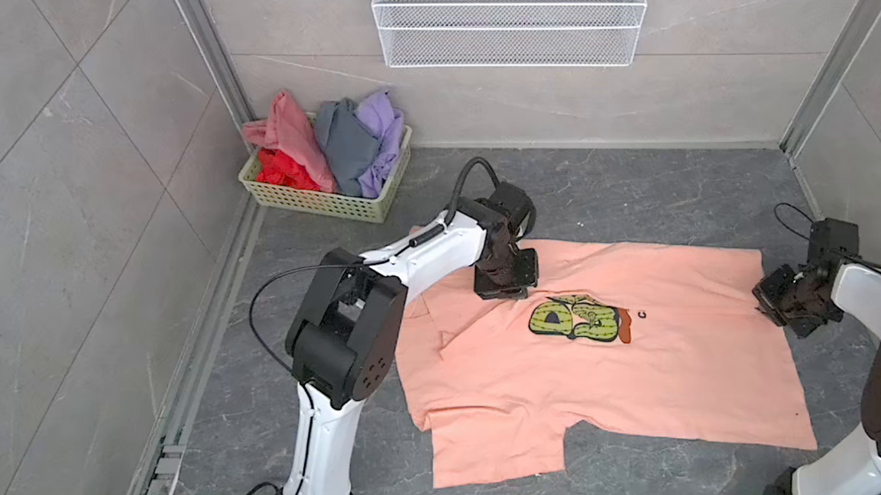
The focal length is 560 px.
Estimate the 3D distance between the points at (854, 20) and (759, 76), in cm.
18.2
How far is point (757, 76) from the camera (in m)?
1.124
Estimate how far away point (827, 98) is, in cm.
113.4
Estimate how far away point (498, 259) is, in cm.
76.8
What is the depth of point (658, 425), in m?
0.854
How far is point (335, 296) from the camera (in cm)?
58.1
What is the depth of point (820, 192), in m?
1.202
